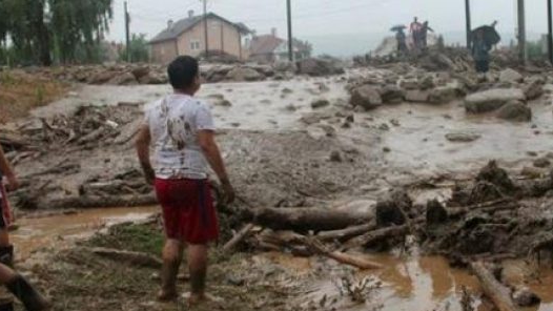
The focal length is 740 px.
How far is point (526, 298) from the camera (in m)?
5.562
